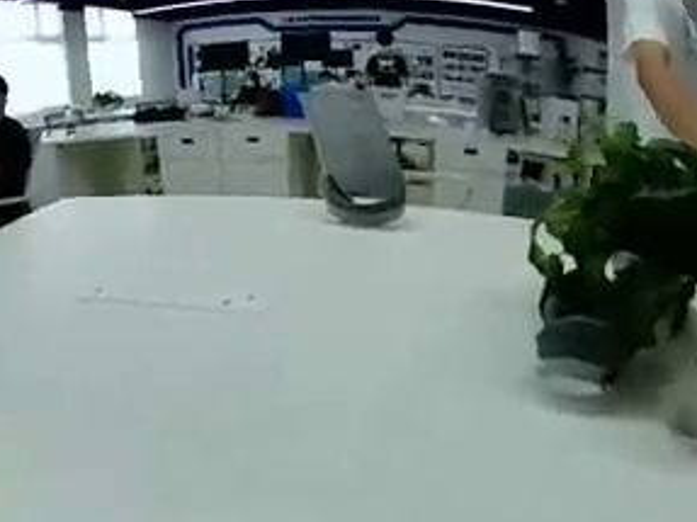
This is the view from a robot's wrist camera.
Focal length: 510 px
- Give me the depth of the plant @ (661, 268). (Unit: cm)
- I'd say 49 cm.
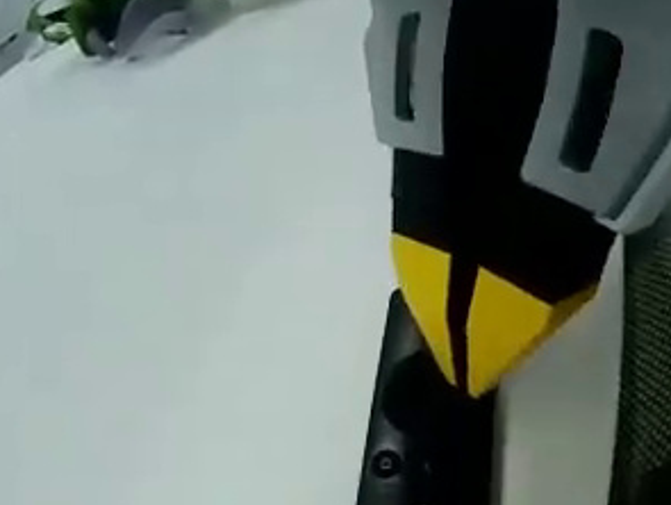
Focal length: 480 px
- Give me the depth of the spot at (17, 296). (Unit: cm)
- I'd say 24 cm.
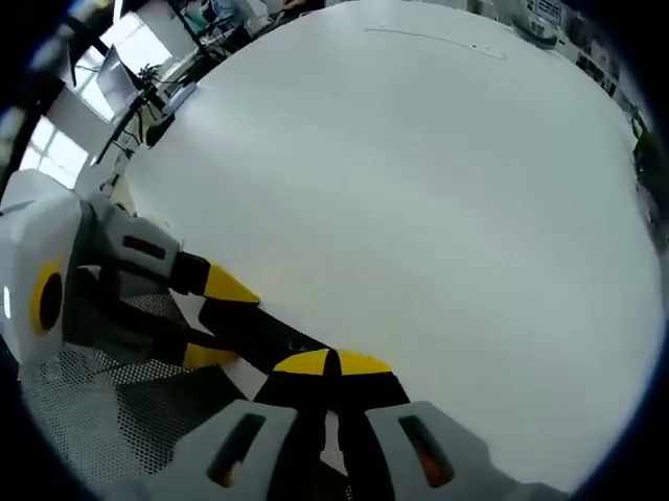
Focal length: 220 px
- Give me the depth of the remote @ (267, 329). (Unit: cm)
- I'd say 14 cm.
